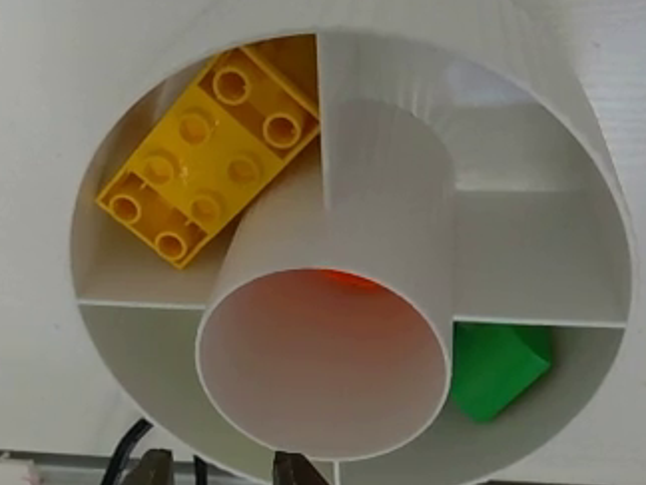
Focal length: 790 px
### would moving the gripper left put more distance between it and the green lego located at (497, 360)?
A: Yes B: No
A: Yes

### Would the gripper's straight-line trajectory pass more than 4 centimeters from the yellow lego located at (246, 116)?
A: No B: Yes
A: No

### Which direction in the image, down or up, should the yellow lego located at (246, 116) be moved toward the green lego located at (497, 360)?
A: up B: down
B: down

